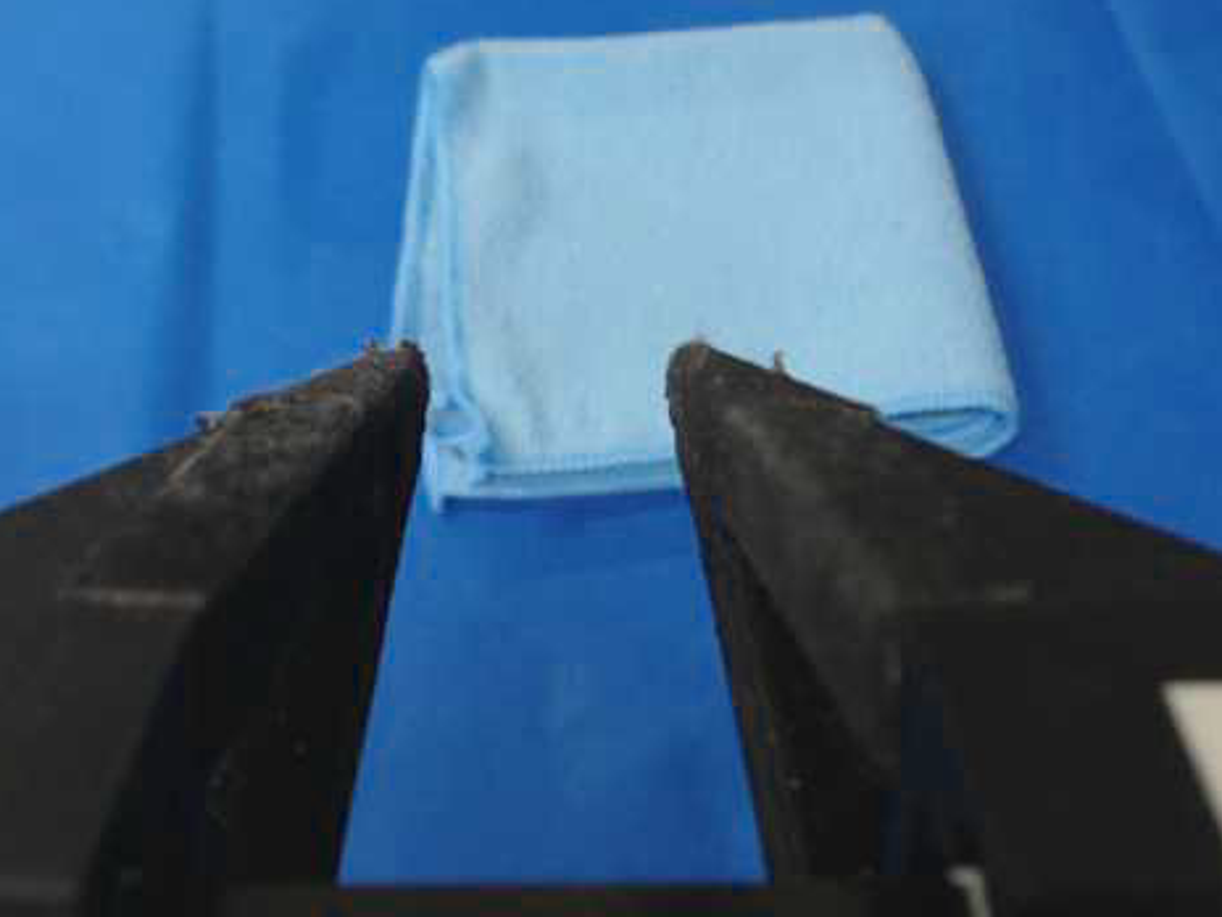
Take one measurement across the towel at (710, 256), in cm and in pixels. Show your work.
Actual span: about 15.1 cm
Edges: (397, 278), (973, 238)
Span in the image = sqrt((973 - 397)^2 + (278 - 238)^2) = 577 px
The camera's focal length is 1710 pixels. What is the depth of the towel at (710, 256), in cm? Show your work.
Distance from the camera = focal length * actual span / span in the image = 1710 * 15.1 / 577 = 44.8 cm
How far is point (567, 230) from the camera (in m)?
0.454
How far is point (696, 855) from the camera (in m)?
0.354
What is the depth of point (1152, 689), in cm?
7.8
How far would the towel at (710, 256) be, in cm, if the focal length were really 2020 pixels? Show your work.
Distance from the camera = focal length * actual span / span in the image = 2020 * 15.1 / 577 = 52.9 cm
